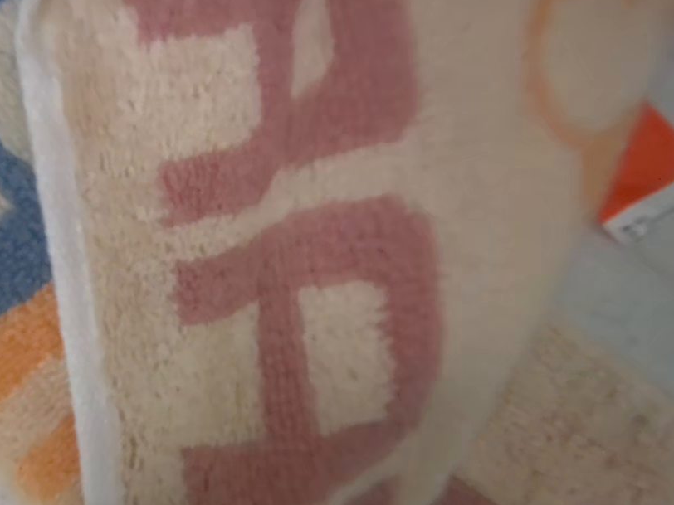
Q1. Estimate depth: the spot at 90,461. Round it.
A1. 3 inches

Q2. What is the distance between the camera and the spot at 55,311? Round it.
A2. 3 inches

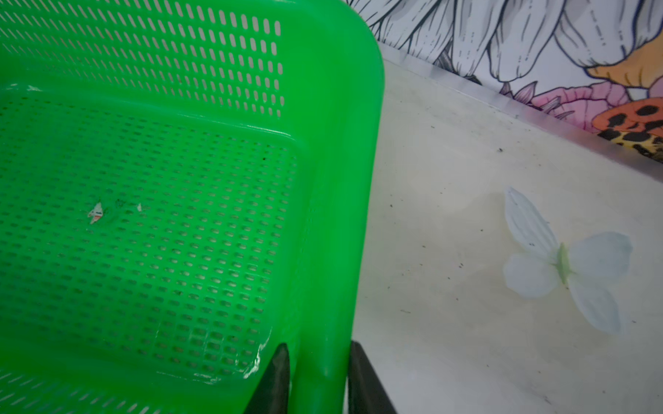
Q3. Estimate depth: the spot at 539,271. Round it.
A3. 8 inches

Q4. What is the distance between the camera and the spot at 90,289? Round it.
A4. 7 inches

